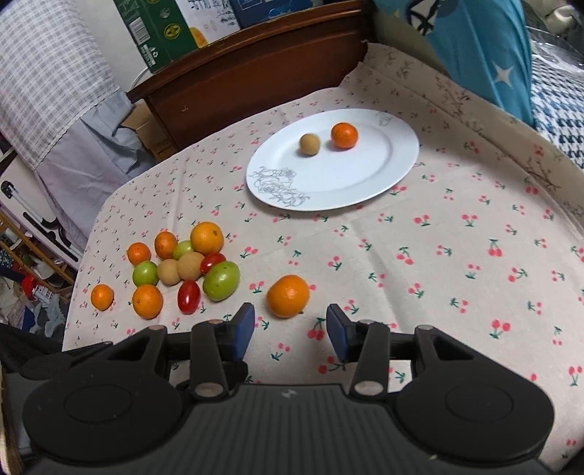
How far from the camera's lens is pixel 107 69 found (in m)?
0.547

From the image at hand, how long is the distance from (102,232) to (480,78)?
57.2 centimetres

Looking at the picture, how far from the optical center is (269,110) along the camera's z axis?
0.451 meters

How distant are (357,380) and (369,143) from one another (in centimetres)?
29.2

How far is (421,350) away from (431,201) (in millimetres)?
185

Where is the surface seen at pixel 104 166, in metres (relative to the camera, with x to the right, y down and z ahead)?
(-0.493, -0.213, 0.585)

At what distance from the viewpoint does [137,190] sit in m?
0.444

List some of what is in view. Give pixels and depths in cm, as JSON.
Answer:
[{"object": "lone orange", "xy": [287, 296], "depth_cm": 18.4}]

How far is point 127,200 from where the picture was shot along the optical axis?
0.436m

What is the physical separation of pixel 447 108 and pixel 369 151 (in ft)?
0.362

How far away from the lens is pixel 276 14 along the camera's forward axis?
491 millimetres

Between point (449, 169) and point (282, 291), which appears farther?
point (449, 169)

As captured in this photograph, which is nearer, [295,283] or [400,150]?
[295,283]

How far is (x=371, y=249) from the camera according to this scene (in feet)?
0.694

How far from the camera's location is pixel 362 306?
184 millimetres

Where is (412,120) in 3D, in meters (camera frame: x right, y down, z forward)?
(0.160, -0.161, 0.299)

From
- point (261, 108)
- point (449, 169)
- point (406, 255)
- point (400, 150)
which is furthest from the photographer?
point (261, 108)

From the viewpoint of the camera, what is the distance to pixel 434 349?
7.0cm
